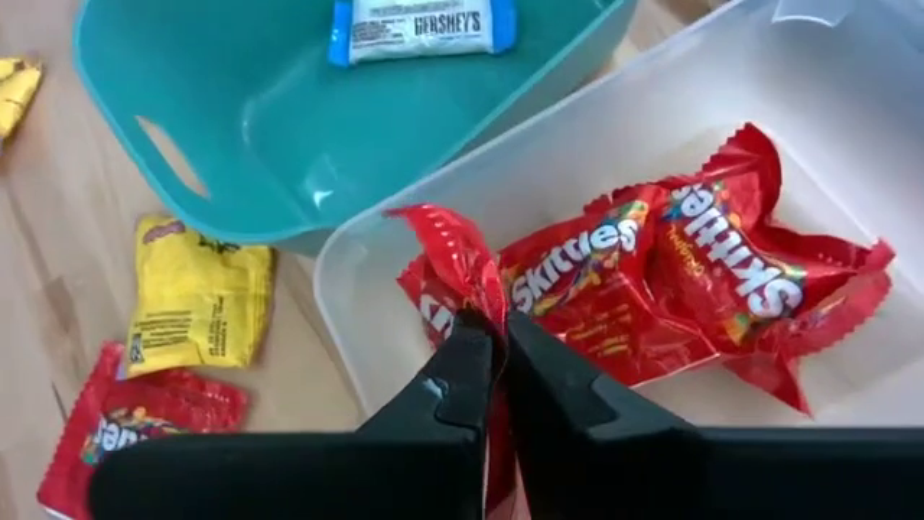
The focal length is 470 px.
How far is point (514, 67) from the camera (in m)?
0.217
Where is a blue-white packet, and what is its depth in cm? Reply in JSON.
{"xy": [386, 29], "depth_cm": 22.0}
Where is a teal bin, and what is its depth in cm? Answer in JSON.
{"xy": [306, 136], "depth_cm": 23.0}
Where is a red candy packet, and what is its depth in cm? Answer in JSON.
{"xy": [165, 403], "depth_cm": 19.9}
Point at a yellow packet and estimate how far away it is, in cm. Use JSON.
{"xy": [199, 318], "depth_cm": 19.6}
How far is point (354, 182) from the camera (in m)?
0.217
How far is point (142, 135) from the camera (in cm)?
15.6
